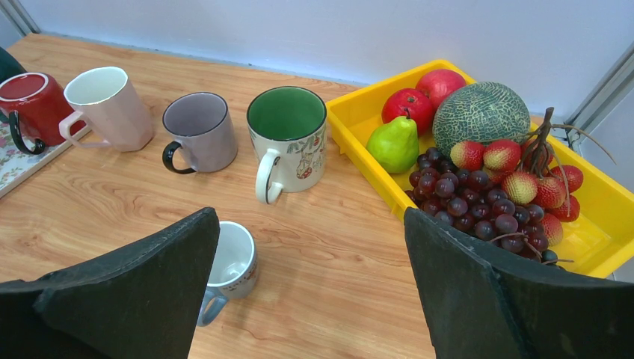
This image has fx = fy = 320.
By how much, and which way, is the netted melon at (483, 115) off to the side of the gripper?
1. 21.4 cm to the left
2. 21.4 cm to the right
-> 2
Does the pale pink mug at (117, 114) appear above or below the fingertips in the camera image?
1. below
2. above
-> 2
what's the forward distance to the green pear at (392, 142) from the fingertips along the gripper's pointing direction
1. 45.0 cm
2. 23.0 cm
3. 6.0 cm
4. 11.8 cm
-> 2
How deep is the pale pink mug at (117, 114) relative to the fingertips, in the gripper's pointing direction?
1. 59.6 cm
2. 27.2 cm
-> 2
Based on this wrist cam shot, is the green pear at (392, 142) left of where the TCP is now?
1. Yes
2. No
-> 2
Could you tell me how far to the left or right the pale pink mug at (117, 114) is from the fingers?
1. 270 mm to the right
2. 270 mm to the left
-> 2
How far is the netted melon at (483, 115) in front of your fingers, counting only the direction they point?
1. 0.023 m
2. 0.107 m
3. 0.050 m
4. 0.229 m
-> 4
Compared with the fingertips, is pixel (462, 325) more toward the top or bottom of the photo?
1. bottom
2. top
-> 1
